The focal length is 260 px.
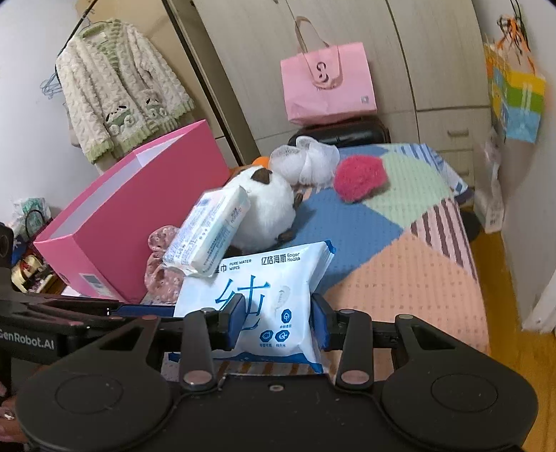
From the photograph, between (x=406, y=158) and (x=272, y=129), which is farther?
(x=272, y=129)

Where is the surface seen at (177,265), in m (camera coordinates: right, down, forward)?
(-0.069, 0.027, 0.173)

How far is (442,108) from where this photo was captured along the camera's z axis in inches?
32.23

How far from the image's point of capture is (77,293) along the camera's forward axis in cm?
32.6

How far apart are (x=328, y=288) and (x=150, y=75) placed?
4.108ft

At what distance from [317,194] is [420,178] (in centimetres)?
12.4

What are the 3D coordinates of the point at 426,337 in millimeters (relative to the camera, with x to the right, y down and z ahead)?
(53, 39, 78)

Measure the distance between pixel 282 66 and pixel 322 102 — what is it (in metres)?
0.213

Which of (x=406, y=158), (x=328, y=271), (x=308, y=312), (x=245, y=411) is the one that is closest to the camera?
(x=245, y=411)

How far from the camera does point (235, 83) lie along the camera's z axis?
0.995m

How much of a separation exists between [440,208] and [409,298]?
0.111 meters

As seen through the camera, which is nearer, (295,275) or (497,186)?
(295,275)

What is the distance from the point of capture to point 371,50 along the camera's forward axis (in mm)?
773

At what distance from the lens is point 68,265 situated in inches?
9.78

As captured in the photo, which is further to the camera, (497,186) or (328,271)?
(497,186)

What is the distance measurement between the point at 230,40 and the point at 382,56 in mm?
587

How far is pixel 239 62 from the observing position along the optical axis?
0.930 m

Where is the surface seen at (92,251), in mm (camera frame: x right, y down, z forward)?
(-182, 22, 214)

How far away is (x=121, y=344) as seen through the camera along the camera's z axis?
7.0 cm

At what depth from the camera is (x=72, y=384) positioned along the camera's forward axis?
39 millimetres

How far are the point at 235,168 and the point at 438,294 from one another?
1.309 ft

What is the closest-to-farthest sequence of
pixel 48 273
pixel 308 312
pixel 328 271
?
1. pixel 308 312
2. pixel 328 271
3. pixel 48 273

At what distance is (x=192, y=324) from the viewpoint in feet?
0.290
